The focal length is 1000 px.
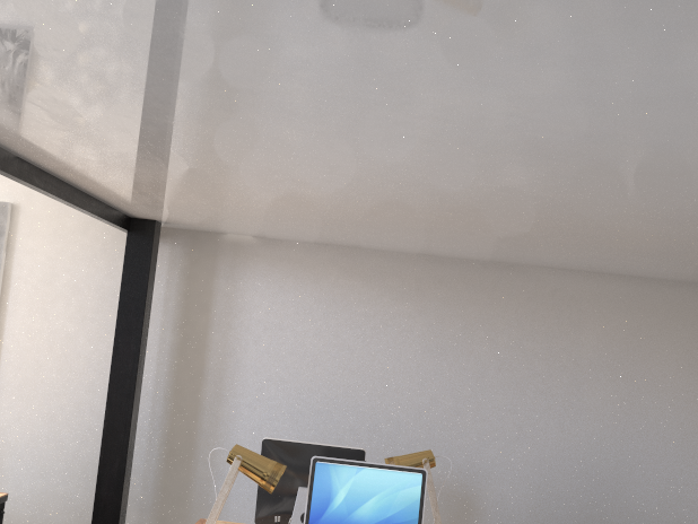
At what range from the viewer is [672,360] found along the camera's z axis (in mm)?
6059

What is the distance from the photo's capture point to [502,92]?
226 cm

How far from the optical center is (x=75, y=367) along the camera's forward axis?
615 centimetres

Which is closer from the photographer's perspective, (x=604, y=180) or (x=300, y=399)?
(x=604, y=180)

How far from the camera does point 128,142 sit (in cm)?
341

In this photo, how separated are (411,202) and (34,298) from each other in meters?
3.09

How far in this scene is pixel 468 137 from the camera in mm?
2761

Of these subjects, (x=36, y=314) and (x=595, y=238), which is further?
(x=36, y=314)

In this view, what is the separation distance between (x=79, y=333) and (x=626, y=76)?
15.6 ft

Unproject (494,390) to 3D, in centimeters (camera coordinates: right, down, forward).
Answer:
(88, 78, 607)

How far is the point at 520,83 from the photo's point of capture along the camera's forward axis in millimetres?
2175

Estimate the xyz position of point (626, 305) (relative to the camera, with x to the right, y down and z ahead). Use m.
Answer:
(1.68, 0.26, 6.09)

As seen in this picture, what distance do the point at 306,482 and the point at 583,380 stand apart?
2187 millimetres

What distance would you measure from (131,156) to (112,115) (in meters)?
0.70

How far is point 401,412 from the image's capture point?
19.9 feet

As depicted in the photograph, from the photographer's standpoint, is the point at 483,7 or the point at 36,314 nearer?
the point at 483,7

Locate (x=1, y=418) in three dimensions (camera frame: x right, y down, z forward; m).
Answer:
(-2.14, 0.96, 6.13)

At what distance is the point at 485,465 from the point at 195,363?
73.5 inches

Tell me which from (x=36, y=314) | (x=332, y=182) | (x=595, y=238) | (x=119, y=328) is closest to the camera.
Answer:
(x=332, y=182)

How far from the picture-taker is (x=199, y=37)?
82.6 inches

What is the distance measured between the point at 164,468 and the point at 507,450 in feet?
6.86

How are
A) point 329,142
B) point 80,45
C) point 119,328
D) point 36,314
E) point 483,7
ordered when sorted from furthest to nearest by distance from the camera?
point 36,314
point 119,328
point 329,142
point 80,45
point 483,7

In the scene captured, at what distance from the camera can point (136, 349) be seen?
578cm
